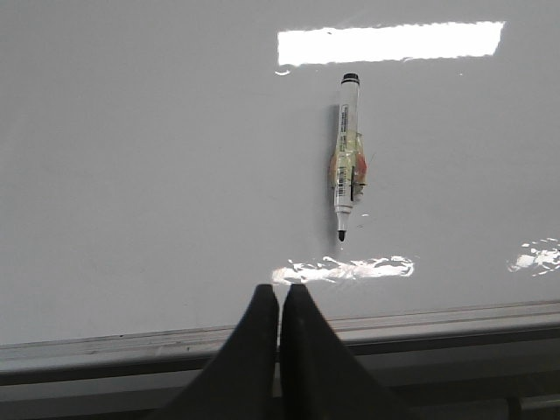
- How far does the spot at pixel (249, 385) lie from the point of view of this shot? Reply in plain English.
- Depth: 0.070m.
- I'd like to know which is nearer the camera: the spot at pixel (216, 22) or the spot at pixel (45, 346). Reply in plain English.
- That would be the spot at pixel (45, 346).
- What's nearer the camera in this picture, the spot at pixel (521, 80) or the spot at pixel (147, 199)? Reply in plain English.
- The spot at pixel (147, 199) is nearer the lens.
- Can you tell how far the spot at pixel (138, 345) is from the camera? Reply in plain English.
- Looks like 0.310m.
- Work out how far the spot at pixel (278, 155) is from the camera's viewpoint. Reply in plain English.
- Roughly 0.357m from the viewpoint.
